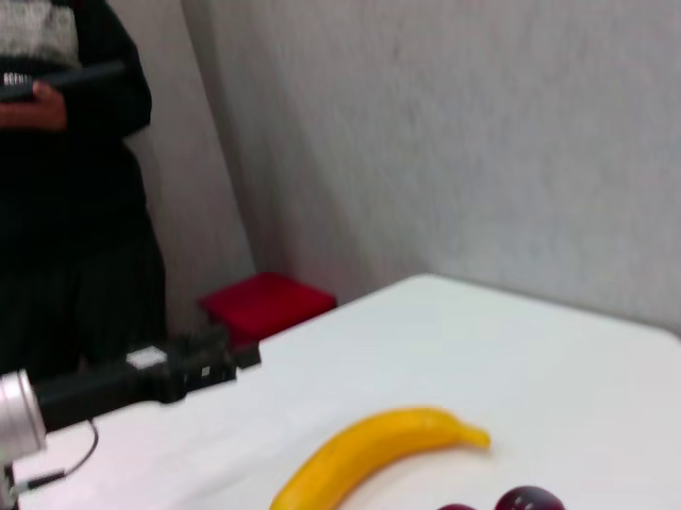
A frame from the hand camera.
The spot at pixel (x=428, y=78) sits 83 cm from the camera.
Straight-line distance, the spot at pixel (x=187, y=292) to the spot at pixel (x=156, y=137): 37 cm.
The spot at pixel (x=250, y=167) is at a depth of 145 cm.
The camera is separated from the spot at pixel (x=377, y=116) by 96 cm.
In camera coordinates, the spot at pixel (x=85, y=268) has a depth of 121 cm.
The distance between the lens and the spot at pixel (x=187, y=292) is 154 cm.
In this image, the depth of the spot at pixel (x=156, y=137) is roughly 145 cm.
